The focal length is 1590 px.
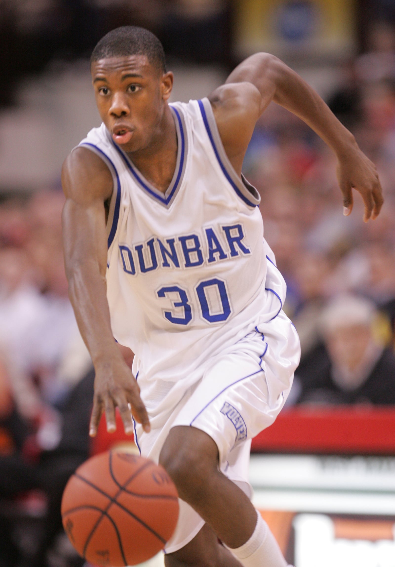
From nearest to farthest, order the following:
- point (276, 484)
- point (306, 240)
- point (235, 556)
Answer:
point (235, 556), point (276, 484), point (306, 240)

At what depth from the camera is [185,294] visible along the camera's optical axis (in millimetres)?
6855

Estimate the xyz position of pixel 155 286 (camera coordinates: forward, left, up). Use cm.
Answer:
(689, 18, -1)

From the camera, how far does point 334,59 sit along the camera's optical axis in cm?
2383

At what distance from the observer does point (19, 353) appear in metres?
15.6

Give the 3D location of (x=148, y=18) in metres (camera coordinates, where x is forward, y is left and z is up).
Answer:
(24.53, 0.76, 4.09)

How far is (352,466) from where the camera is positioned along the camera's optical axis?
32.9 ft

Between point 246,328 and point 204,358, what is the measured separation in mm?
221

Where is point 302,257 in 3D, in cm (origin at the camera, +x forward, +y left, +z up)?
(1471, -97, 24)

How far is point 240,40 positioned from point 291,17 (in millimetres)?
950

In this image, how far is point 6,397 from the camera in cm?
1233

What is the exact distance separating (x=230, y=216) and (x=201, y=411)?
3.68ft

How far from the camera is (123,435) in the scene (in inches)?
423

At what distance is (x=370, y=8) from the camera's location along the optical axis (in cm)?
2372

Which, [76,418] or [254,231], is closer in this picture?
[254,231]

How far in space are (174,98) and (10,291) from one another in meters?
7.79

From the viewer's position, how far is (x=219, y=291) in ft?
22.5

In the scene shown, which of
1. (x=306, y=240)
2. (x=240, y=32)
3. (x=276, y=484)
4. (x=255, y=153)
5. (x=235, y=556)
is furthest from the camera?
(x=240, y=32)

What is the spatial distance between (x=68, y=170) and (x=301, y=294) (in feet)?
26.4

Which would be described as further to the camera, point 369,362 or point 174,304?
point 369,362

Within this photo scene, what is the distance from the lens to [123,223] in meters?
6.72

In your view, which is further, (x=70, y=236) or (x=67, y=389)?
(x=67, y=389)

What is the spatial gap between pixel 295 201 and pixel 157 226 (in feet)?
33.8
